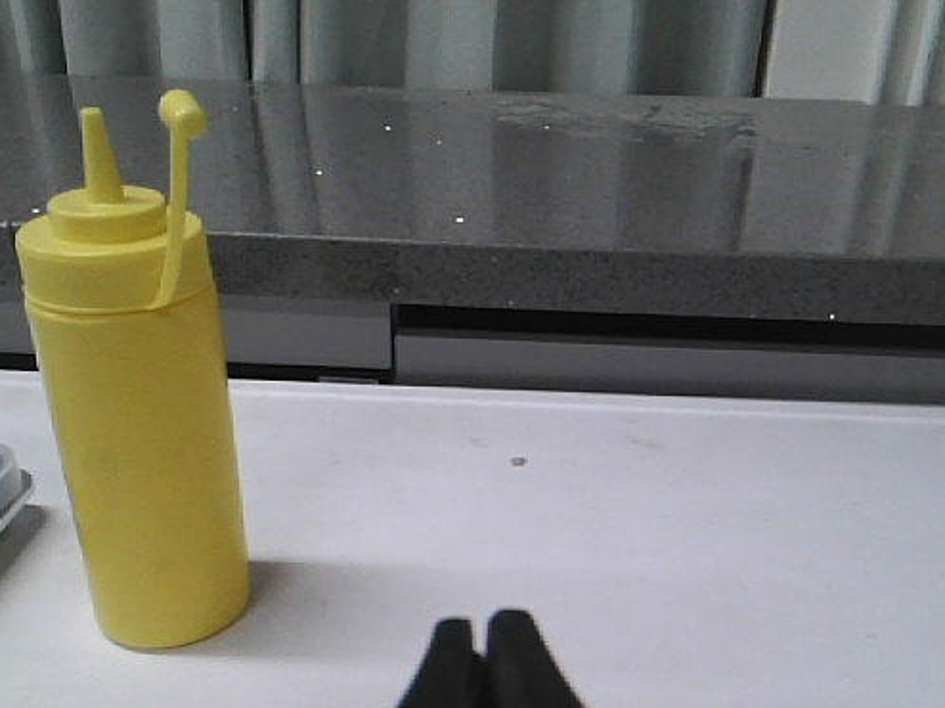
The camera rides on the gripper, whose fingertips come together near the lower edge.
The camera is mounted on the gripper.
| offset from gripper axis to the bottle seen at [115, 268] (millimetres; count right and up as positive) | -121, 13 |
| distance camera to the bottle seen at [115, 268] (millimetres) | 301 |
